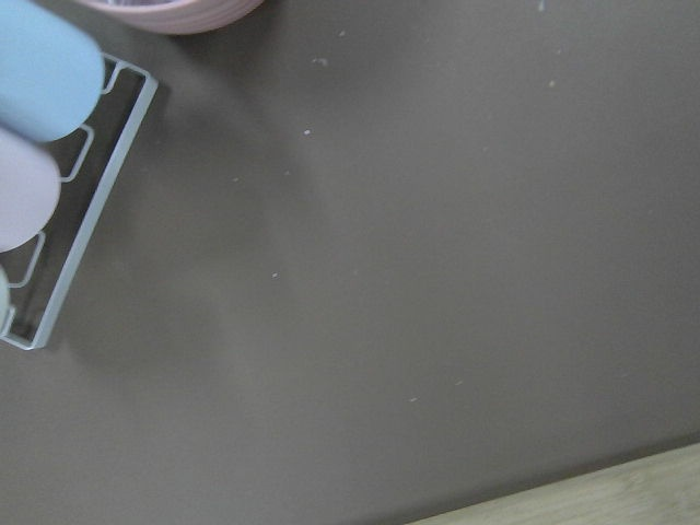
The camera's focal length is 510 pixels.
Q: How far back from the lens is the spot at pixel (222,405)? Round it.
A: about 38 cm
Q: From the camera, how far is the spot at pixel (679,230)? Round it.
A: about 35 cm
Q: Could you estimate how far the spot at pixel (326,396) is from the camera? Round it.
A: about 37 cm
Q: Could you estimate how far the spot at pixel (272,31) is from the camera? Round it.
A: about 37 cm
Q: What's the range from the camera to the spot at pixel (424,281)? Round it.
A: about 36 cm
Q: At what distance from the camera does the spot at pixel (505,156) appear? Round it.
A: about 36 cm
